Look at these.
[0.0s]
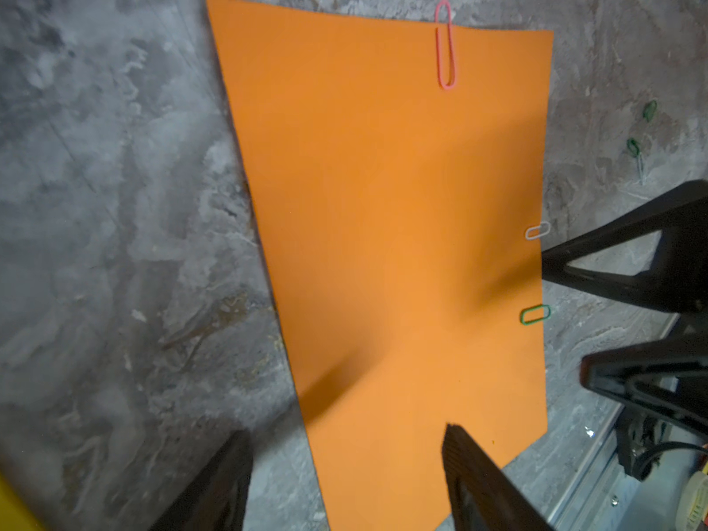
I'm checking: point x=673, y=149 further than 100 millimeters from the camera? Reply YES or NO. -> YES.
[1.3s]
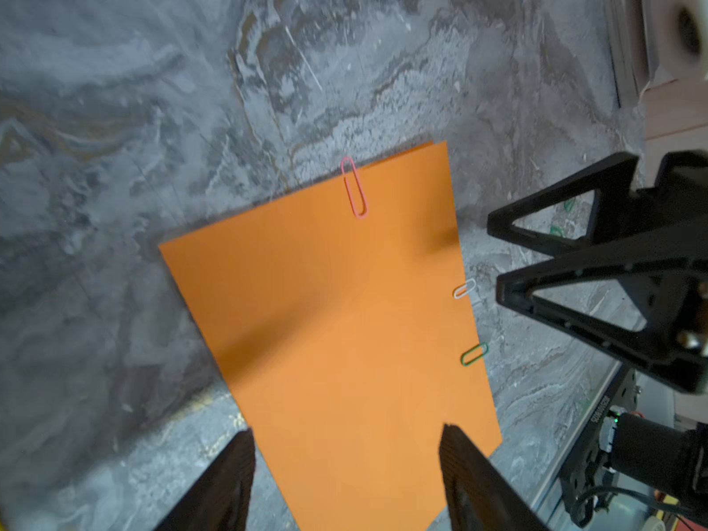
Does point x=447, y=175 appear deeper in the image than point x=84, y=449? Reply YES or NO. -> YES.
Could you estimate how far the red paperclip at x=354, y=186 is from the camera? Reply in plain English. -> 149 millimeters or so.
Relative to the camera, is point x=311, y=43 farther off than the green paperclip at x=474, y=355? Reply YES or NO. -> NO.
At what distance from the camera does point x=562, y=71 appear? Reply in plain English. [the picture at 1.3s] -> Around 263 millimeters.
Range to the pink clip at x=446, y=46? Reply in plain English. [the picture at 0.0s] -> Estimated at 122 millimeters.
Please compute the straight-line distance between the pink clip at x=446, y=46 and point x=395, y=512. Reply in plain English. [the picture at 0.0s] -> Estimated: 189 millimeters.
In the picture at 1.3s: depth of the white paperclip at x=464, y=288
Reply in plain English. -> Its depth is about 200 millimeters.
